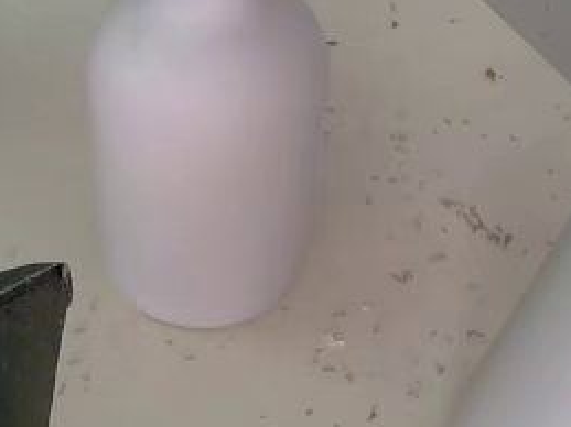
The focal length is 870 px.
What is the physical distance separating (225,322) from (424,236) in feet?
0.322

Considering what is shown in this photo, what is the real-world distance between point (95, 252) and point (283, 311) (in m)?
0.076

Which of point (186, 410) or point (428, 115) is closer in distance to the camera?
point (186, 410)

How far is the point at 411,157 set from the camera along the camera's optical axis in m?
0.400

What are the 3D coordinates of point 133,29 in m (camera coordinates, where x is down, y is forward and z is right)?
(-0.053, 0.249, -0.044)

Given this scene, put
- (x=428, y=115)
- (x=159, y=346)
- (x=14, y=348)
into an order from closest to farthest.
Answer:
(x=14, y=348)
(x=159, y=346)
(x=428, y=115)

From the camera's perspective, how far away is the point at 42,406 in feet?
0.309

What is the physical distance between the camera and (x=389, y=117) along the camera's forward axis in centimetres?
41.8

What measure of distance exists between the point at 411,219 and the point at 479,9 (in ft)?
0.596

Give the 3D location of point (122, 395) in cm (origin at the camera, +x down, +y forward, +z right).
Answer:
(6.2, 29.6, -5.6)

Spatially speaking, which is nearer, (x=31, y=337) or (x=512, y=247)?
(x=31, y=337)

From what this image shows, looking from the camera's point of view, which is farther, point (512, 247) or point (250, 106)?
point (512, 247)

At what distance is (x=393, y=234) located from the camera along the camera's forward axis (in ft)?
1.195

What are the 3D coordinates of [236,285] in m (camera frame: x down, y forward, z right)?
(0.025, 0.303, -0.017)

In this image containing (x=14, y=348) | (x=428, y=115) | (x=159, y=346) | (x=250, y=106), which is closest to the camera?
(x=14, y=348)

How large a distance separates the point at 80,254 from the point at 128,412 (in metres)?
0.072

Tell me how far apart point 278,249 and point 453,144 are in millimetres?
141

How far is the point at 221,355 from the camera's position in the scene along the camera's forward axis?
0.312 metres

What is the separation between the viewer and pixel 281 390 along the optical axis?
12.02 inches

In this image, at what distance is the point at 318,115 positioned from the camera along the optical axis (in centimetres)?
27.6

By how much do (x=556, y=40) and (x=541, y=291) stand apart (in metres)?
0.289

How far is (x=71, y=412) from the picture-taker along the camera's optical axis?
28.9cm

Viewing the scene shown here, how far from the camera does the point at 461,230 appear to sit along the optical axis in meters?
0.371
